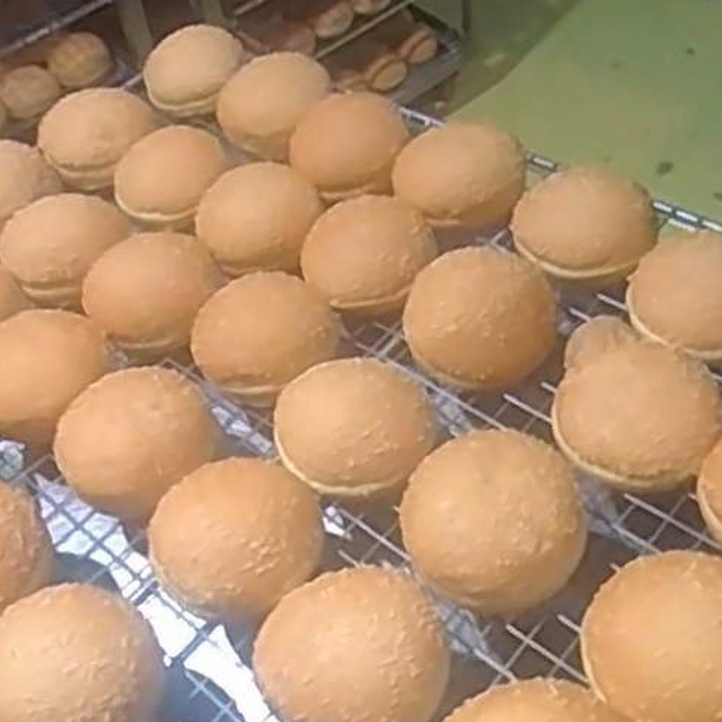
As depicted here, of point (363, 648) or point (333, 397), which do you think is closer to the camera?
point (363, 648)

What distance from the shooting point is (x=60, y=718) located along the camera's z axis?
1.532 ft

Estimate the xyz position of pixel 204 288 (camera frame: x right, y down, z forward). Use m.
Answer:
(-0.108, -0.050, 0.676)

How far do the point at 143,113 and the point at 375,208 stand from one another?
0.288 meters

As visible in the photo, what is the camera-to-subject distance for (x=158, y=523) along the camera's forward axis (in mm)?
545

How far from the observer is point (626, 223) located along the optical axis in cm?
62.2

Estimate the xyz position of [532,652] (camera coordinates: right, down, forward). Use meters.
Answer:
(0.088, 0.149, 0.502)

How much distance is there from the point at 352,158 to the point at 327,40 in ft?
4.069

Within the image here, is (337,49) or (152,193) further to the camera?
(337,49)

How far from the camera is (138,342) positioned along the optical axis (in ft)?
2.235

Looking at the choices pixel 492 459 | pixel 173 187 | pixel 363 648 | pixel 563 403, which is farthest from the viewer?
pixel 173 187

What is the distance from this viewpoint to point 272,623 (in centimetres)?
50.0

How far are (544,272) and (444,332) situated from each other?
0.304 ft

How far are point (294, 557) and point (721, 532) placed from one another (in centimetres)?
22.2

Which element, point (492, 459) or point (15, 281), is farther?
point (15, 281)

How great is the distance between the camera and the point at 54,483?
67.9 centimetres

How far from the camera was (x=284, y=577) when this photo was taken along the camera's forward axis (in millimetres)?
524

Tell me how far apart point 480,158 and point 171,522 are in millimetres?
338

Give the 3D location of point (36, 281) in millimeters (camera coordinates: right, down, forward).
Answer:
(-242, -59, 730)

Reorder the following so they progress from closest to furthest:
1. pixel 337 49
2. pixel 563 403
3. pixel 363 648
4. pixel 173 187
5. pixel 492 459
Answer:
pixel 363 648
pixel 492 459
pixel 563 403
pixel 173 187
pixel 337 49

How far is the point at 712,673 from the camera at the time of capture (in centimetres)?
42.9

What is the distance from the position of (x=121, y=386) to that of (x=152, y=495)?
3.02 inches

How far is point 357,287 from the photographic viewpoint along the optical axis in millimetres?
660
